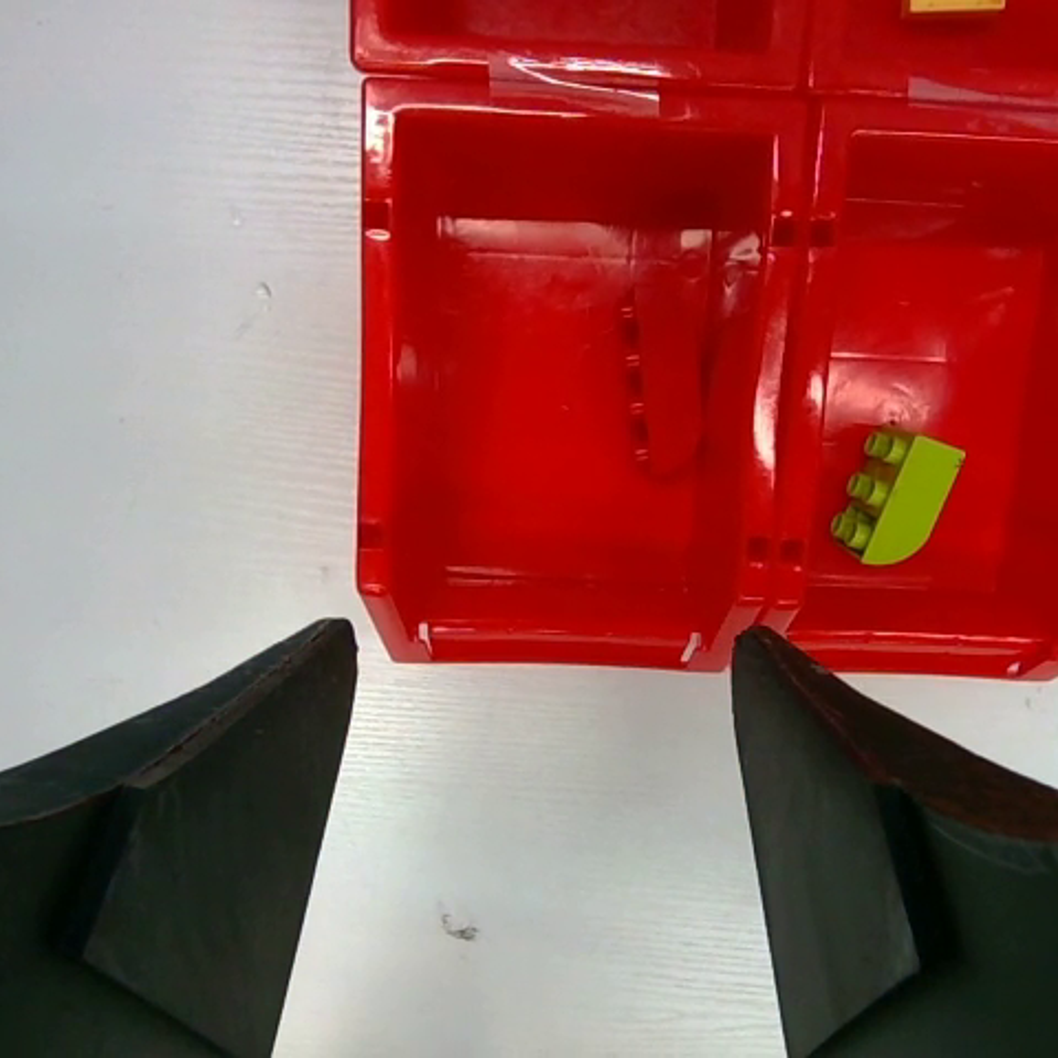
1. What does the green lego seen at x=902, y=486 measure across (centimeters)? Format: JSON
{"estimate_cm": 3.3}
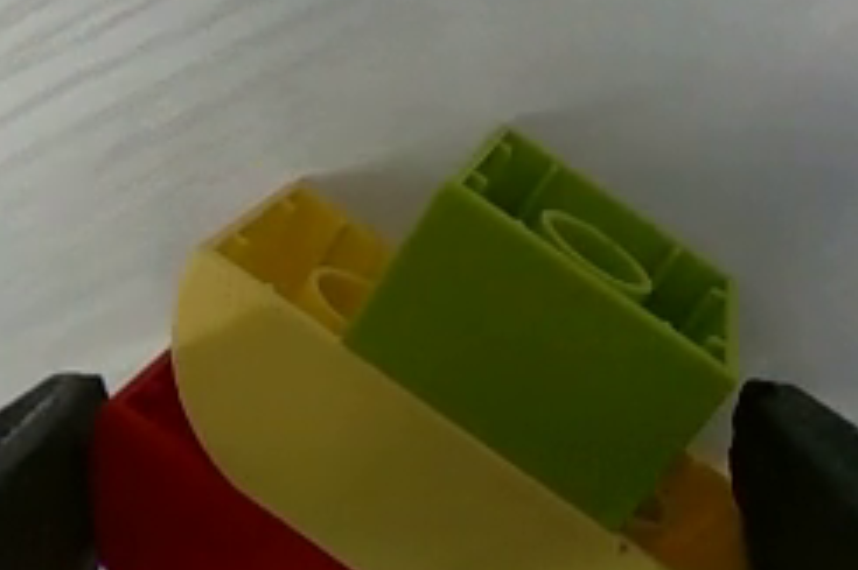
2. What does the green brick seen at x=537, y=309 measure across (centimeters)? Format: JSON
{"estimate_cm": 3.1}
